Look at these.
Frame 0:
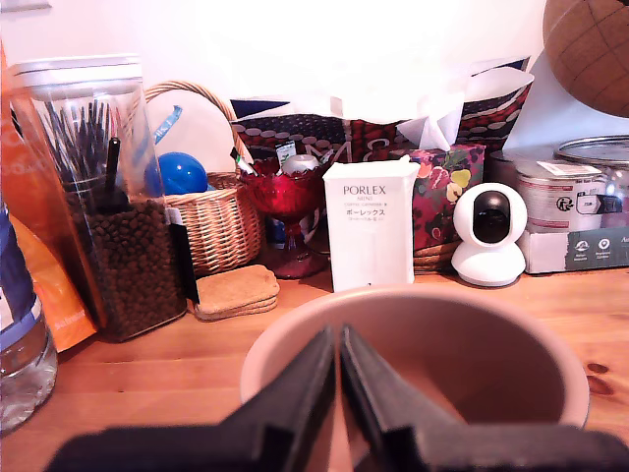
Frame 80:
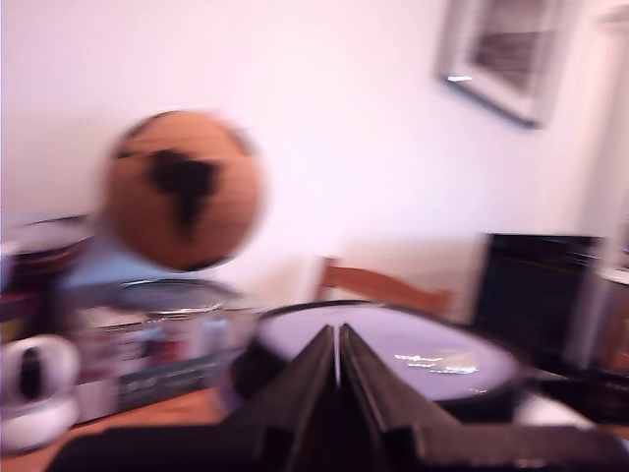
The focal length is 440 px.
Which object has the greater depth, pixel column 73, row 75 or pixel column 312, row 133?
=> pixel column 312, row 133
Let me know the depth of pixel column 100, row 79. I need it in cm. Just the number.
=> 65.7
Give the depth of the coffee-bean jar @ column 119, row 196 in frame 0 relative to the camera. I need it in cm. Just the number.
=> 39.9
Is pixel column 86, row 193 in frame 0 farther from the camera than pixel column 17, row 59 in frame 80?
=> No.
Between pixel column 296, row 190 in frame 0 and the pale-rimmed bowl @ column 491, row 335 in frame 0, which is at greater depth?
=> pixel column 296, row 190 in frame 0
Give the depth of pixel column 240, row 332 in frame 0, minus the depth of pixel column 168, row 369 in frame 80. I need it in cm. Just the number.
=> -13.6
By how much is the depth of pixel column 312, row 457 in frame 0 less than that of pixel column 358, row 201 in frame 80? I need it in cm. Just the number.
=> 104.7
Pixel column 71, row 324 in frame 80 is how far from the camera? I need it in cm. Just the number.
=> 51.4
